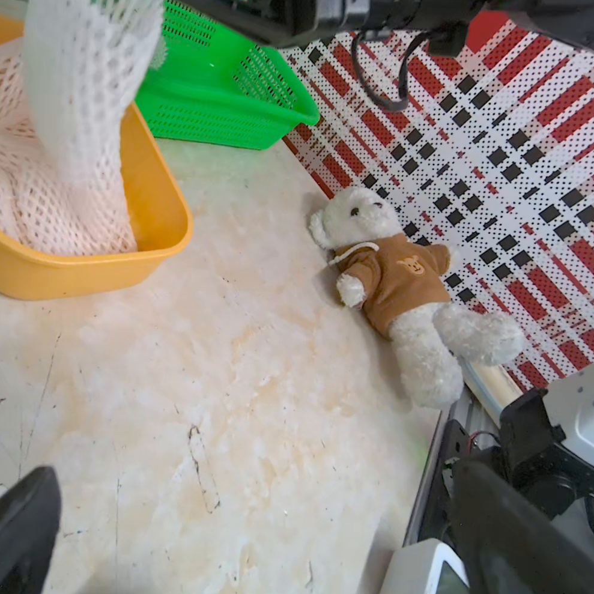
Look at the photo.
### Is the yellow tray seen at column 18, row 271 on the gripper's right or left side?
Easy: left.

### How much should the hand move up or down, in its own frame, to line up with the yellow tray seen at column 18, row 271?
It's 3.3 cm down in the gripper's frame.

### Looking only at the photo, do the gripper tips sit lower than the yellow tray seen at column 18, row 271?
Yes.

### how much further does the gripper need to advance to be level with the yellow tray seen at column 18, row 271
Roughly 16.1 cm.

